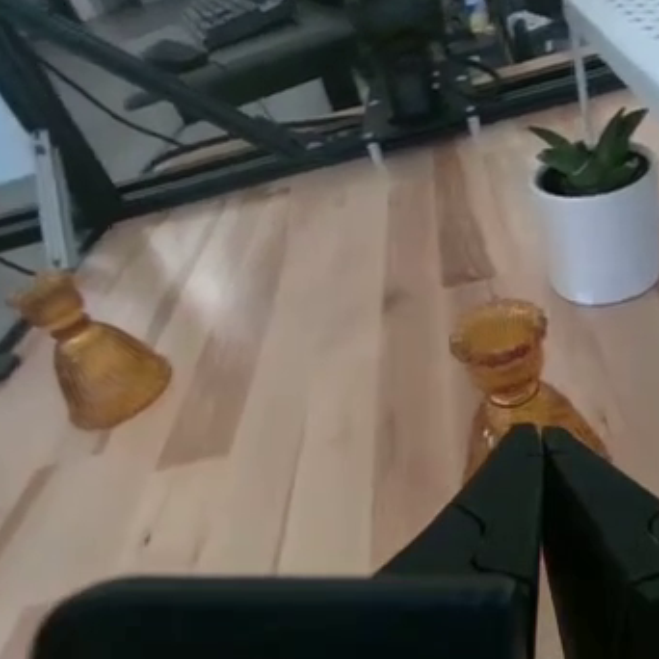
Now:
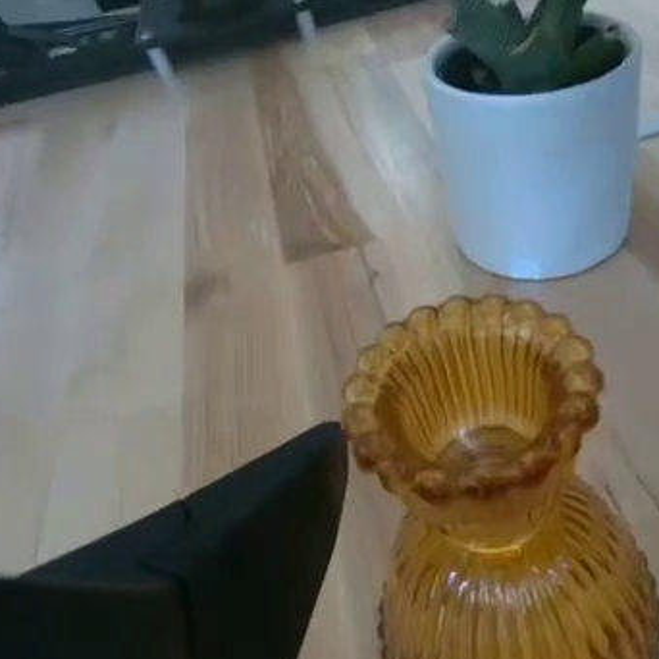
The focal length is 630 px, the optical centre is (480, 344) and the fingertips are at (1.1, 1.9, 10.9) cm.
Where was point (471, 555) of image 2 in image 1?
[495, 406]
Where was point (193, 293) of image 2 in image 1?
[388, 302]
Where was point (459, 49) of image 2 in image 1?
[549, 169]
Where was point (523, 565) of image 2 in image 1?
[522, 413]
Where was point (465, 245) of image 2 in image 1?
[553, 282]
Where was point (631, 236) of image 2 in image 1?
out of view
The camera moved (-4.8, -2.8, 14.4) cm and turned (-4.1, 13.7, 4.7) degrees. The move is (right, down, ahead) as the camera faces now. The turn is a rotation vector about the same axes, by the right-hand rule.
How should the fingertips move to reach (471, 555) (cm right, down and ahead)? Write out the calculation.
In image 1: (495, 406)
Lens distortion: small
Corrected for the turn = (495, 406) rotated by (4.1, -13.7, -4.7) degrees = (346, 366)
Parallax in y = 366 - 555 = -189 px
Pixels from centre = 366 - 344 = 22 px
Depth = (focal length · move down - pixels from centre · move ahead) / parallax = (630 · (-2.8) - 22 · 14.4) / (-189) = (-1764 - 316.8) / (-189) = -2080.8 / (-189) = 11.0 cm
Right of the camera = (x - centre x) · depth / focal length = (471 - 480) · 11.0 / 630 = -0.2 cm
Down from the camera = (y - centre y) · depth / focal length = (555 - 344) · 11.0 / 630 = 3.7 cm
From the fingertips = (right, down, depth) - fingertips = (-0.2, 3.7, 11.0) - (1.1, 1.9, 10.9) = (-1.3, 1.8, 0.1) cm
Between the fingers? maybe
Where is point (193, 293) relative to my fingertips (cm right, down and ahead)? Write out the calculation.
In image 1: (388, 302)
Lens distortion: small, but the point shifts too little to triangulate reliably
Depth ≈ 26.1 cm
Right of the camera = (x - centre x) · depth / focal length = (193 - 480) · 26.1 / 630 = -11.9 cm
Down from the camera = (y - centre y) · depth / focal length = (293 - 344) · 26.1 / 630 = -2.1 cm
From the fingertips = (right, down, depth) - fingertips = (-11.9, -2.1, 26.1) - (1.1, 1.9, 10.9) = (-13.0, -4.0, 15.2) cm
Between the fingers? no
